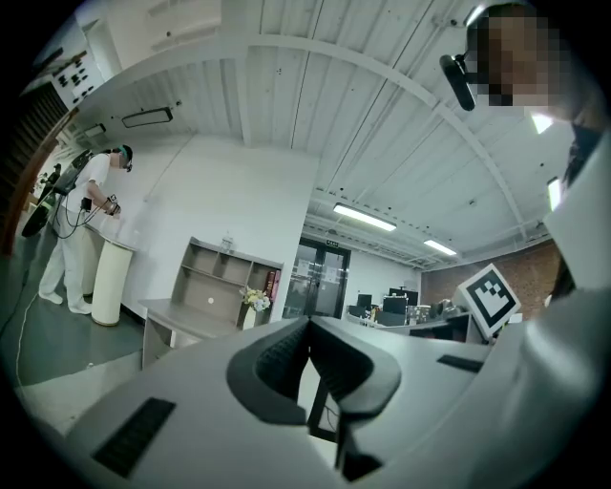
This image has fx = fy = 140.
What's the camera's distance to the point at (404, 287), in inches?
approx. 173.0in

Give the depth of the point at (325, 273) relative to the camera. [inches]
approx. 160.0in

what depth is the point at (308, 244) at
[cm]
approx. 421.9cm

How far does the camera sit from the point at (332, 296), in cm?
approx. 393.3cm

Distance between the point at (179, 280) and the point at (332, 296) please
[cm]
approx. 364.7cm

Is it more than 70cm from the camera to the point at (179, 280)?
yes

